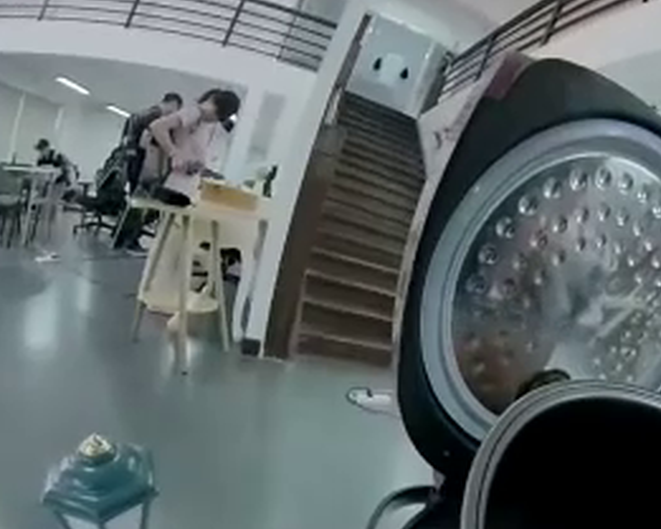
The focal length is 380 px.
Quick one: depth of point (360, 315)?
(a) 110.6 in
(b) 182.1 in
(a)
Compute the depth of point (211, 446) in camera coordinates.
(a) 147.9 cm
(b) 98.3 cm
(a)
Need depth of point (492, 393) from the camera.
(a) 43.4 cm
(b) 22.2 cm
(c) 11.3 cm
(b)
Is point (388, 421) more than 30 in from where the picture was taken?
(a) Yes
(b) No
(a)
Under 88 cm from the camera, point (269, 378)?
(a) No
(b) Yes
(a)
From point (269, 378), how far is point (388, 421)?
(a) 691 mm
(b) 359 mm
(a)
